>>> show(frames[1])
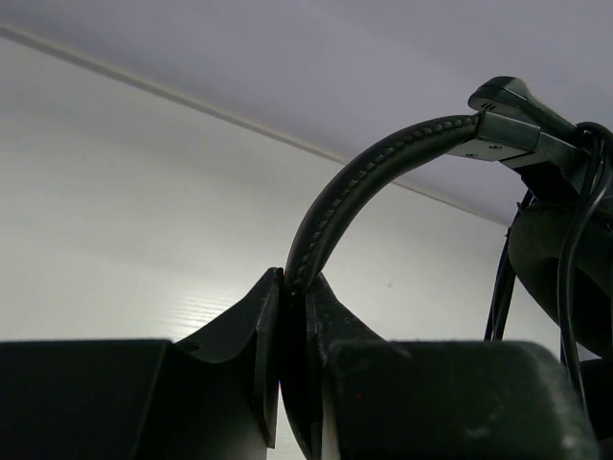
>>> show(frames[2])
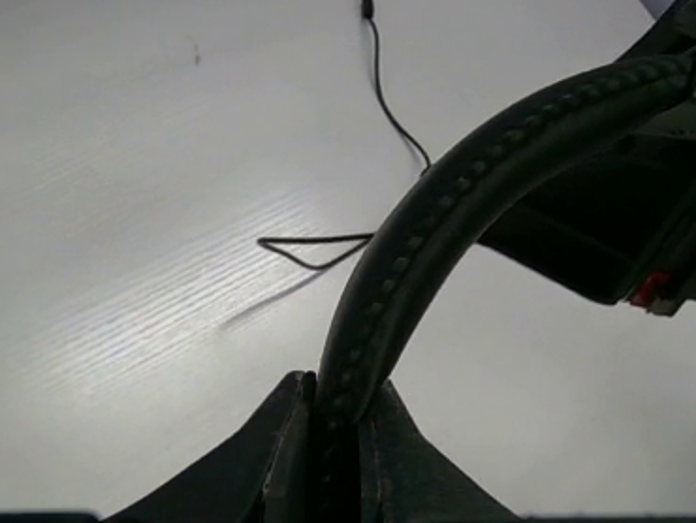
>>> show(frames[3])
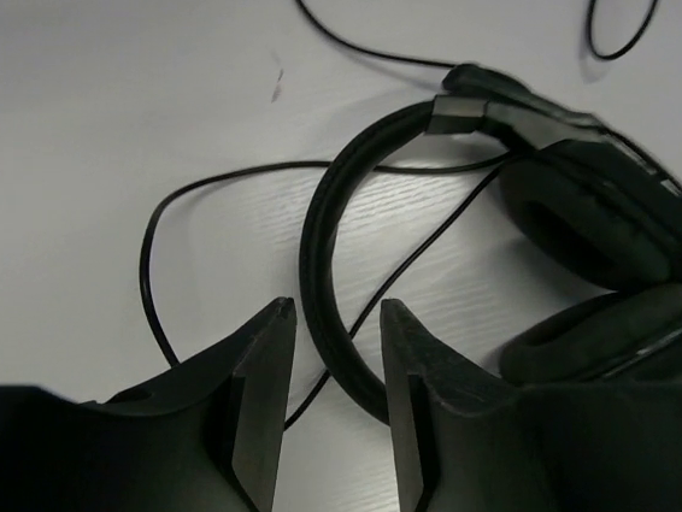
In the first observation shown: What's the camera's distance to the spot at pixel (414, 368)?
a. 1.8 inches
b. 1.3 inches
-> b
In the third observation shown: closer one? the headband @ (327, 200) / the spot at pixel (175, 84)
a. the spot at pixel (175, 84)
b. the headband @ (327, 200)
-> b
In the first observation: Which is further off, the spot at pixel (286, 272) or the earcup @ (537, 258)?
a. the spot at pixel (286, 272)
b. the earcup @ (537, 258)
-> b
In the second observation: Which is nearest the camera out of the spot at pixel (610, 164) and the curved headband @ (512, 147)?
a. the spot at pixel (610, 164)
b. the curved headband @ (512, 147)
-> b
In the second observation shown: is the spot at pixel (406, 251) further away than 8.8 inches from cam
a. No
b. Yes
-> a
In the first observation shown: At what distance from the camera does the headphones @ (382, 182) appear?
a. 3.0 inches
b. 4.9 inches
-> b
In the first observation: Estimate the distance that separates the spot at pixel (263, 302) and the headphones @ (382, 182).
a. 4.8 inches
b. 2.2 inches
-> b
